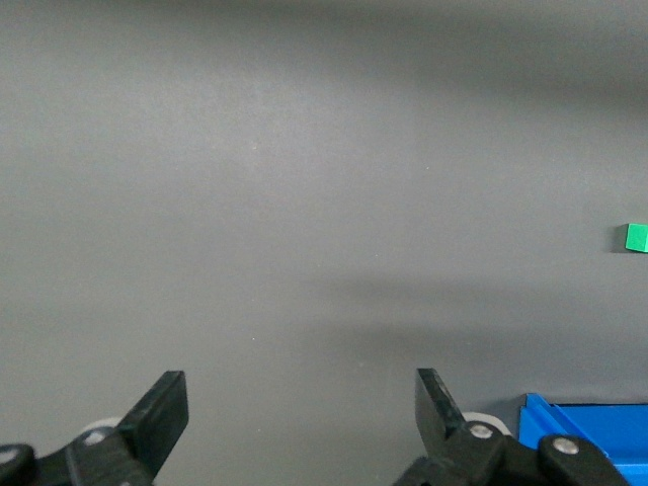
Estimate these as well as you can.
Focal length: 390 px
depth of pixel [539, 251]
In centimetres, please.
Approximately 54.3 cm.
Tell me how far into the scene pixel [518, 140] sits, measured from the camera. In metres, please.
Approximately 0.520 m.
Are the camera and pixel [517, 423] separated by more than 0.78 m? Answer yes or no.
No.
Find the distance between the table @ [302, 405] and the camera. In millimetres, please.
Approximately 574 mm.
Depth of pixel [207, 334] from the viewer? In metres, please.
Approximately 0.560 m.
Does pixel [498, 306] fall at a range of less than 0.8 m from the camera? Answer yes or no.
Yes.
